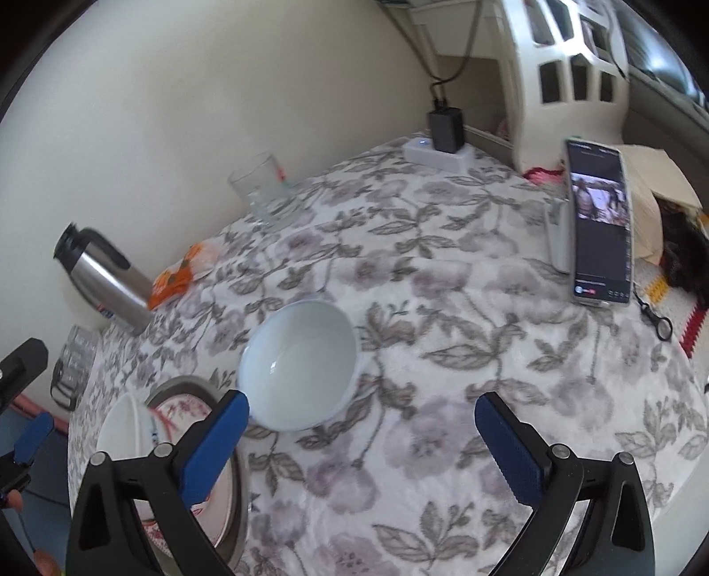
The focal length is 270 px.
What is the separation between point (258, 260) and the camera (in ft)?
1.248

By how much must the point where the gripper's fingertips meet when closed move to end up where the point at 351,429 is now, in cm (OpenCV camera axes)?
(-0.8, 6.3, 8.8)

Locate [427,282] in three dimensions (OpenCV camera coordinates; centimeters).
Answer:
(6.8, -3.1, 26.6)

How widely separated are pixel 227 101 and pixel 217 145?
0.301 ft

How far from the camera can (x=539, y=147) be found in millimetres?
280

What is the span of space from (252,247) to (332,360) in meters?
0.282

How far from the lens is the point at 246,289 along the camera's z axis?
0.351 m

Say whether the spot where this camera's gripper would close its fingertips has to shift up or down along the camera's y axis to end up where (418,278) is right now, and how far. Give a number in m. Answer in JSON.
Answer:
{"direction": "up", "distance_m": 0.072}

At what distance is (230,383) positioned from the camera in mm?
286

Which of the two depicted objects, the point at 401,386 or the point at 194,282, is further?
the point at 194,282

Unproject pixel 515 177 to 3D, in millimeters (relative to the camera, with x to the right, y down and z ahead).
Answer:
(224, -195, 311)

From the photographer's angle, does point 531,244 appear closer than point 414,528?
No

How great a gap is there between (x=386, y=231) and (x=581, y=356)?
25.9cm

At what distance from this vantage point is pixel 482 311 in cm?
23.0

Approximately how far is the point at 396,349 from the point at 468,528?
16.8cm

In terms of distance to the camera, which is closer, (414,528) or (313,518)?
(414,528)

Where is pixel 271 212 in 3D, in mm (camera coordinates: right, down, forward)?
(-134, -153, 380)

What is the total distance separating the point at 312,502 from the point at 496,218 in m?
0.355

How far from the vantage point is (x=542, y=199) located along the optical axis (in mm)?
276

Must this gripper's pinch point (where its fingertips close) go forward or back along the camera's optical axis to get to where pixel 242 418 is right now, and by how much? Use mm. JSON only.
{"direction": "back", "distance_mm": 31}

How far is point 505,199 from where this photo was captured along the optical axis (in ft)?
0.969

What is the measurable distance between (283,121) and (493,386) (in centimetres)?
54.2

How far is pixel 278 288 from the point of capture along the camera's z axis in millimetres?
332

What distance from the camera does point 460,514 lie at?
15.2 centimetres

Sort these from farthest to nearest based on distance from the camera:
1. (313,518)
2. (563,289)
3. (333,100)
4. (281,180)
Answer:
(333,100) → (281,180) → (563,289) → (313,518)

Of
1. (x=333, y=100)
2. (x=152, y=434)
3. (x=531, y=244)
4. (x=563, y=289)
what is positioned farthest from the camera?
(x=333, y=100)

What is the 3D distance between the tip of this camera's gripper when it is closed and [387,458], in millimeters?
106
